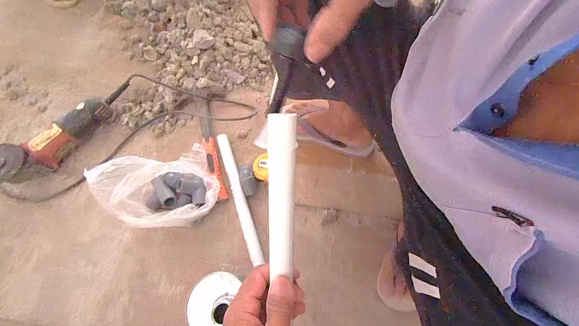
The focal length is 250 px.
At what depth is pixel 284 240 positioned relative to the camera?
0.225 metres

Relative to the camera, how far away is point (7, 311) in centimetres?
48.1

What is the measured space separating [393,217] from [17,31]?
117.3 centimetres

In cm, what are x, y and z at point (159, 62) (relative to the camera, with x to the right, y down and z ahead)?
(-36.6, -28.2, 70.0)

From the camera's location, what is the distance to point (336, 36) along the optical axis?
0.617 ft

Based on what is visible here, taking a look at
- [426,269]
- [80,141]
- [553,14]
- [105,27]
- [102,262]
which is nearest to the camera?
[553,14]

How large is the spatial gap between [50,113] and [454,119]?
88.9 cm

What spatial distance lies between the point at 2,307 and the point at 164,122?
1.553ft

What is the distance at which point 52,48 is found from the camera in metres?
0.735

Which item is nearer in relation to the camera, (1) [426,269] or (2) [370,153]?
(1) [426,269]

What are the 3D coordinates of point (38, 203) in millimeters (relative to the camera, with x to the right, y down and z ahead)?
(-556, 89, 553)

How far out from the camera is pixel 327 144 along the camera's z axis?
1.923ft

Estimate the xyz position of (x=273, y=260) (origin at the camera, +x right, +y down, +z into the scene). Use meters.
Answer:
(-0.014, 0.087, 0.224)

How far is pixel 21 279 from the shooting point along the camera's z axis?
0.500m

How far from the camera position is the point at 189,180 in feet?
1.794

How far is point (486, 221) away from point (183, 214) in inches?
18.76

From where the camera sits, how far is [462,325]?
0.741 ft

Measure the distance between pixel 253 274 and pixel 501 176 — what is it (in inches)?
8.73

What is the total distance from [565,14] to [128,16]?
994 mm

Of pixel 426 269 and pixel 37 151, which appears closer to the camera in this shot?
pixel 426 269

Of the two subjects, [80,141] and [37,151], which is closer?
[37,151]

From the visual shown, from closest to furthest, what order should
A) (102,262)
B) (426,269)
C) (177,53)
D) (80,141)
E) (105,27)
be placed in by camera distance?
(426,269), (102,262), (80,141), (177,53), (105,27)

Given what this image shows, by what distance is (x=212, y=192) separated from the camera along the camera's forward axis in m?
0.507
